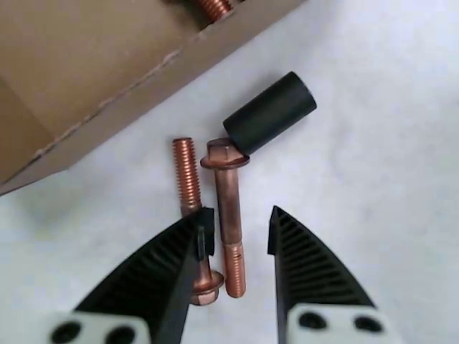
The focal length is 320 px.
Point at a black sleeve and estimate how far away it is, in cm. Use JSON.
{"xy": [270, 112], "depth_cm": 12.8}
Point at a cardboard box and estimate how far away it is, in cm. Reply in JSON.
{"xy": [100, 64], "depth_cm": 14.8}
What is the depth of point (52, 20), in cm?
14.6
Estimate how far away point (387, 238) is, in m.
0.152
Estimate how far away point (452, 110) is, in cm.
13.9
